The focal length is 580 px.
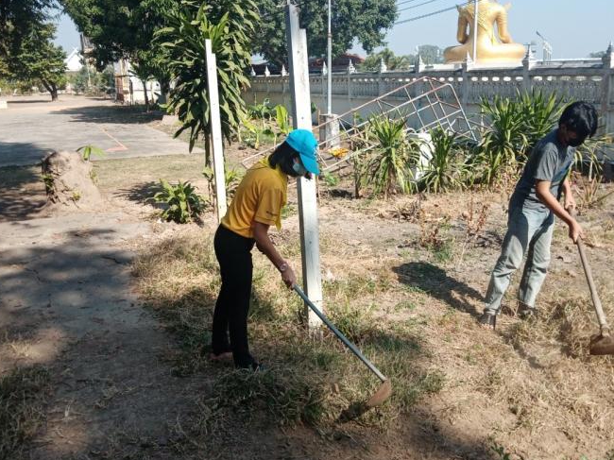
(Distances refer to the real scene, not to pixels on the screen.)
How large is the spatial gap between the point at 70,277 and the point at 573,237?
15.1 feet

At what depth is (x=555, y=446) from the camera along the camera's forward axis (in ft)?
10.3

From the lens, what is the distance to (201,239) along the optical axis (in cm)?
643

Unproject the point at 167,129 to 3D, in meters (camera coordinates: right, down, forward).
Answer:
(-5.46, -3.92, 22.82)

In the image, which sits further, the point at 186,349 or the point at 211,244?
the point at 211,244

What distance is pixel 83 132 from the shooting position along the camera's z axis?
22086mm

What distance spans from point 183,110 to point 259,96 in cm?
2313

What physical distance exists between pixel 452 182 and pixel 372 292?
448cm

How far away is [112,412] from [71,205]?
19.4 ft

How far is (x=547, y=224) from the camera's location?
4404mm

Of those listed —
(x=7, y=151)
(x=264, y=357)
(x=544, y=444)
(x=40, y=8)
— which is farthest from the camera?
(x=7, y=151)

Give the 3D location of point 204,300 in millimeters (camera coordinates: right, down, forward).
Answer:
(-871, 602, 4940)

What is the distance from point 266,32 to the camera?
40517 millimetres

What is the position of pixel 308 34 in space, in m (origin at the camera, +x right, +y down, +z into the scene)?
(0.10, -14.06, 42.00)

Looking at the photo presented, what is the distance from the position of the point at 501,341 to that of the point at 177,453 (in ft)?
8.18

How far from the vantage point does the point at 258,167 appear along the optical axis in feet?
11.3

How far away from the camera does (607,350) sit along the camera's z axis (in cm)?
380

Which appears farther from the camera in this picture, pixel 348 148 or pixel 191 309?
pixel 348 148

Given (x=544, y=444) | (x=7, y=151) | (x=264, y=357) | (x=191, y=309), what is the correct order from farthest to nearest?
(x=7, y=151), (x=191, y=309), (x=264, y=357), (x=544, y=444)

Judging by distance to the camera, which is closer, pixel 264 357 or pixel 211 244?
pixel 264 357

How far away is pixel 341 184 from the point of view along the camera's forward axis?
411 inches

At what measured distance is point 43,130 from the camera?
22.9 metres

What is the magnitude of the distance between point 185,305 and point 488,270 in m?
3.01
